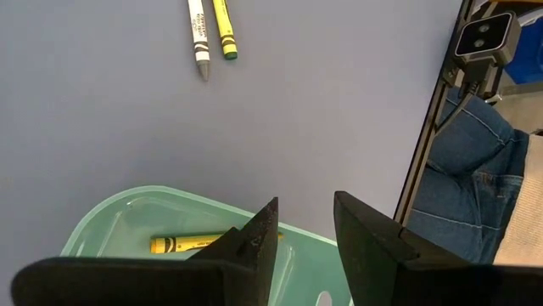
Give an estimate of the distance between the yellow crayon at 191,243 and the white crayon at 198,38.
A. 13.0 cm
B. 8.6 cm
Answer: A.
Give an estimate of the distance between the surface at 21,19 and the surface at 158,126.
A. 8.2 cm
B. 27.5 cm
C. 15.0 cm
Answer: A.
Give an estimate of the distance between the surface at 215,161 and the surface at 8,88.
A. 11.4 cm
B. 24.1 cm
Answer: A.
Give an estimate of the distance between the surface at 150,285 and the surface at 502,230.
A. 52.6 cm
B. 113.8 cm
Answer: A.
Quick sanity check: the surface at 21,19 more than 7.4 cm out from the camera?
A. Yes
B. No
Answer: A.
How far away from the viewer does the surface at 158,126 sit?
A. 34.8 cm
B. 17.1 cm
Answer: B.
